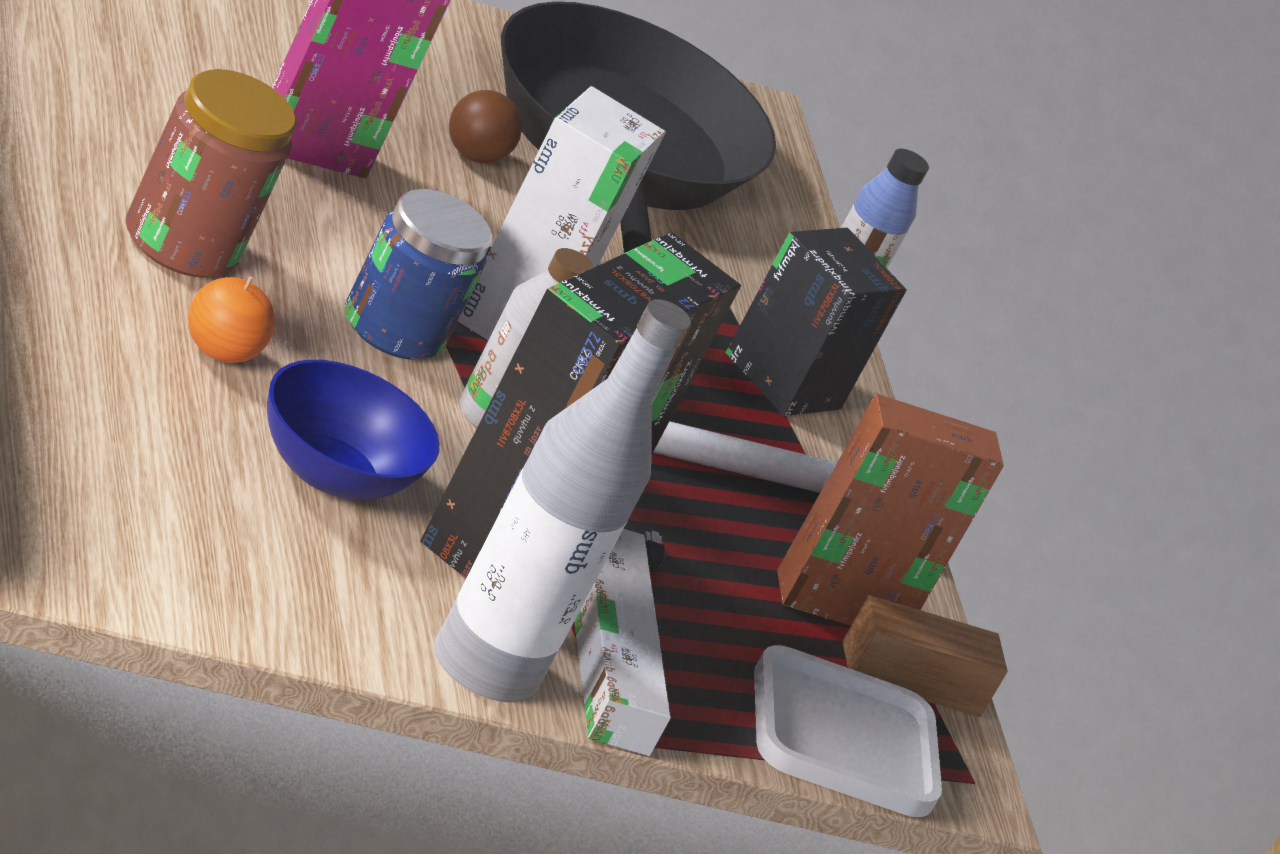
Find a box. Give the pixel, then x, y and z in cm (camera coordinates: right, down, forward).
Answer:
[566, 199], at (-5.3, -16.4, 347.1)

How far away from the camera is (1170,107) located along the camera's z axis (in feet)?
19.738

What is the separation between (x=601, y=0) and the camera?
5.606 meters

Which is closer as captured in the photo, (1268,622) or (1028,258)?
(1268,622)

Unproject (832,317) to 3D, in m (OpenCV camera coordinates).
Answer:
(0.143, -0.081, 3.584)

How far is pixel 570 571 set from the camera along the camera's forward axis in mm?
3133

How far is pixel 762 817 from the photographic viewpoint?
10.686 feet

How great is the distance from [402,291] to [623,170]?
18.0 centimetres

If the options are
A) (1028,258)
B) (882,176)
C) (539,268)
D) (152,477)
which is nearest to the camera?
(152,477)

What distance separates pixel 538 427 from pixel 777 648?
26.0 cm

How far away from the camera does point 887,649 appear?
3.372m

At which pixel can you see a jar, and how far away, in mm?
(419, 274), 3428 mm

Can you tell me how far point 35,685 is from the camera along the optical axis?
4155 millimetres

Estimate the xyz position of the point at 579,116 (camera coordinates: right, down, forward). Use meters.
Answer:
(-0.043, -0.223, 3.463)

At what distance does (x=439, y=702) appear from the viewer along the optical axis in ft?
10.374

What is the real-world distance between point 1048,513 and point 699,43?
32.77 inches

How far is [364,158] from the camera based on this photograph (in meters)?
3.642

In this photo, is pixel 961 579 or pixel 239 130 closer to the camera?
pixel 239 130

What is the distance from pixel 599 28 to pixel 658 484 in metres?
0.586
